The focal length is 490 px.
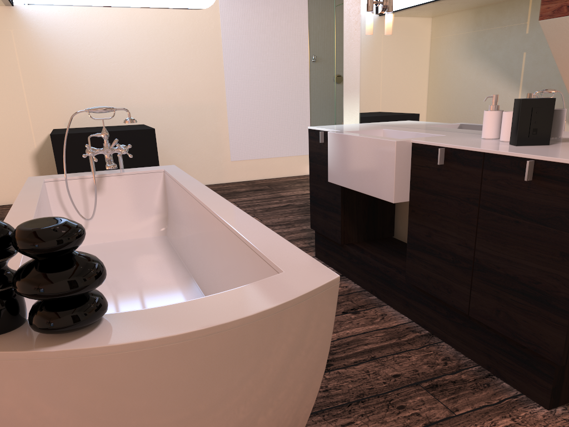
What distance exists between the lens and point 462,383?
1.85 m

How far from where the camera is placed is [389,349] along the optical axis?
82.3 inches

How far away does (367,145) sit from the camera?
89.0 inches

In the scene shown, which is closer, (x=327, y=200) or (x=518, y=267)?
(x=518, y=267)

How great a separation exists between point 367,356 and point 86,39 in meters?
4.59

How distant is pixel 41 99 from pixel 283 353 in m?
4.95

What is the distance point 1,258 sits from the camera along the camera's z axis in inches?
34.0

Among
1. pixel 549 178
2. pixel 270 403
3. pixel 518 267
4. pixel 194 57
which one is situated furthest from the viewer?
pixel 194 57

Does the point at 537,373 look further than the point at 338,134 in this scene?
No

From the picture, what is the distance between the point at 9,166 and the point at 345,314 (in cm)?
426

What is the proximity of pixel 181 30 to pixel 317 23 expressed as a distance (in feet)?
5.10

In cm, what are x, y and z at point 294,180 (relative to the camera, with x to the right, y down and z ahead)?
(12, -65, 605)

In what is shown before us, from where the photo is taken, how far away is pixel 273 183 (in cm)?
588

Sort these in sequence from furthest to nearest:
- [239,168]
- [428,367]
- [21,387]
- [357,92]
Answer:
[239,168] > [357,92] > [428,367] > [21,387]

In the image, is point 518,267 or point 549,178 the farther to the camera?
point 518,267

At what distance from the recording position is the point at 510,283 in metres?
1.69

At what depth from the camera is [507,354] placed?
1.81 metres

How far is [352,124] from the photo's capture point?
3.08 meters

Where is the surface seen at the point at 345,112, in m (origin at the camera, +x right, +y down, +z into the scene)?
(0.41, -0.81, 3.31)

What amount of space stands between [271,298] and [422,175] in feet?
4.10

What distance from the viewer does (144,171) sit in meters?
2.79

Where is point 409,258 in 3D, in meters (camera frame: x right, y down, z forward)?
(0.57, 0.12, 2.22)

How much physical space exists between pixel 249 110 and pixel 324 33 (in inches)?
48.3
